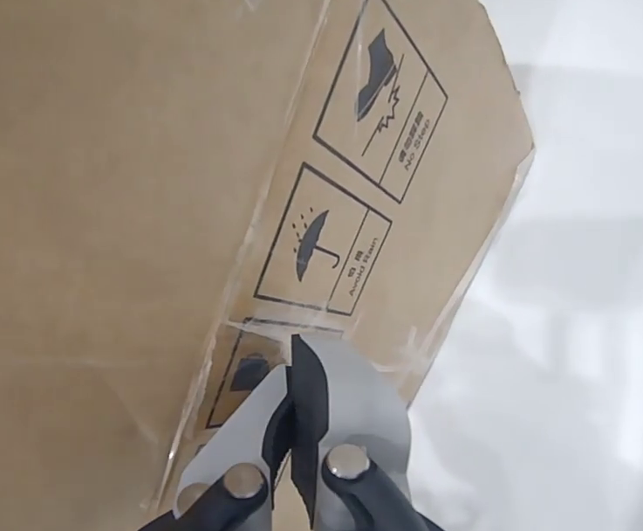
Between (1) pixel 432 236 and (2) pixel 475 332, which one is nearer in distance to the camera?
(1) pixel 432 236

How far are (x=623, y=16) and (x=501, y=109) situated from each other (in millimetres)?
91

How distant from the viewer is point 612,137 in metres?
0.200

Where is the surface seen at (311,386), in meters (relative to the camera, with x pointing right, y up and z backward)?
(-0.003, -0.030, -0.097)

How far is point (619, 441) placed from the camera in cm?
17.4

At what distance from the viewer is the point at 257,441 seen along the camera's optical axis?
89 millimetres

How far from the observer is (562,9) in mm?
222

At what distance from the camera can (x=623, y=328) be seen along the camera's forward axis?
182mm

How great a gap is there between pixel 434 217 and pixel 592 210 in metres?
0.086

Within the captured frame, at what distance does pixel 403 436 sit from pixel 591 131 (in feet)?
0.614

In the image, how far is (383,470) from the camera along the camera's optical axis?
8.2cm

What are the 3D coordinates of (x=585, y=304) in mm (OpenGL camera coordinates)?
(121, -19, -192)

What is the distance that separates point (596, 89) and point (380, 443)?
0.205 m

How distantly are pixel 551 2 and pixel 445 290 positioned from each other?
0.509ft

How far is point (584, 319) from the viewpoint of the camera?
19.1 centimetres

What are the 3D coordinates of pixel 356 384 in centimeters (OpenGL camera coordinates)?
(0.8, -2.8, -9.3)

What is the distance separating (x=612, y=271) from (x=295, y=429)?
16.7 centimetres

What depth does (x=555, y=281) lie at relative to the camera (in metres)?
0.202

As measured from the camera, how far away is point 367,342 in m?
0.166

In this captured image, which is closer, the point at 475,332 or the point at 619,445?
the point at 619,445
